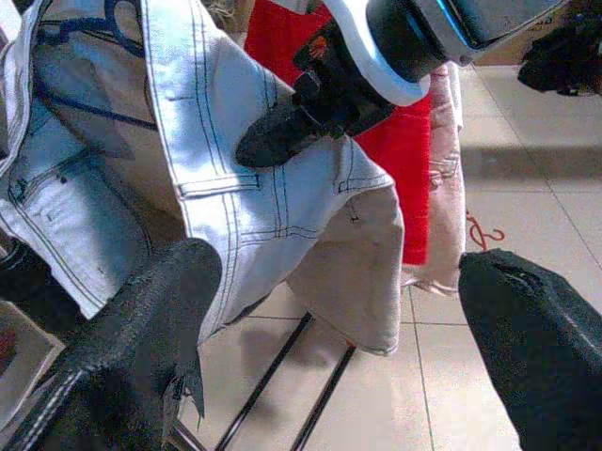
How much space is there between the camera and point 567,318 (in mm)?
67

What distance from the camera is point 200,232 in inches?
9.45

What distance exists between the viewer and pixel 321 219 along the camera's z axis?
0.287 metres

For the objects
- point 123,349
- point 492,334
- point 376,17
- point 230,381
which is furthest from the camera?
point 230,381

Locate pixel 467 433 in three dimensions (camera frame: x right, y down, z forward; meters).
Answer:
(0.344, 0.442, 0.809)

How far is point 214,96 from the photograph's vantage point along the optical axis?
0.800ft

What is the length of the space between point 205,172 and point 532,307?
0.686ft

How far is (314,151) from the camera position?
10.46 inches

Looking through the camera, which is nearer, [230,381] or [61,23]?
[61,23]

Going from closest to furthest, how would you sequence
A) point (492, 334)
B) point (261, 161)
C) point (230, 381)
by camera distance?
1. point (492, 334)
2. point (261, 161)
3. point (230, 381)

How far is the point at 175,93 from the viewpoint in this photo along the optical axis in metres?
0.233

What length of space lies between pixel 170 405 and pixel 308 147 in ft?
0.681

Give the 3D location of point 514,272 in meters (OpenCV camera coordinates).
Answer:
(0.046, 0.010, 0.084)

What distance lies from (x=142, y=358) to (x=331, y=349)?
915 millimetres

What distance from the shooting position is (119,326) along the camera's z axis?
0.209 feet

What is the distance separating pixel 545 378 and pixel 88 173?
427mm

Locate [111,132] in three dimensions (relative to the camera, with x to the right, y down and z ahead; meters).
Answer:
(-0.184, -0.088, 0.362)

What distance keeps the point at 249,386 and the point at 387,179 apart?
741mm

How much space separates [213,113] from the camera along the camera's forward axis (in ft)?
0.810

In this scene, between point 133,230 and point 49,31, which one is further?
point 133,230

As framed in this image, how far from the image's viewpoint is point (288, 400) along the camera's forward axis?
0.858 m

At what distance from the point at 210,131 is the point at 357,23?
116 millimetres
